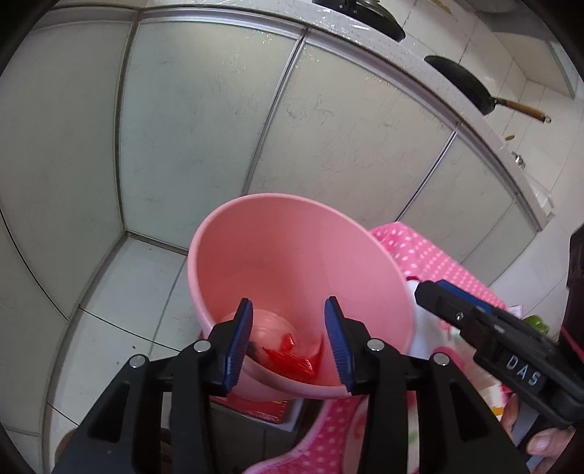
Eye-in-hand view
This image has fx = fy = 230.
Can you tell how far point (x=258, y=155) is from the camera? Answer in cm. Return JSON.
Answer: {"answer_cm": 45.0}
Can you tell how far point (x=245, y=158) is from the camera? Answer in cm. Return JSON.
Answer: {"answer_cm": 45.4}
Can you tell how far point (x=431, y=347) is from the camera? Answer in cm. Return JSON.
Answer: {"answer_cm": 18.1}
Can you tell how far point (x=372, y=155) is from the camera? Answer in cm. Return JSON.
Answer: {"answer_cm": 43.8}
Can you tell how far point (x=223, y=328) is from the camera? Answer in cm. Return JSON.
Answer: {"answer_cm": 9.2}
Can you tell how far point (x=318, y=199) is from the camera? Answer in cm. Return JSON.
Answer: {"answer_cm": 52.3}
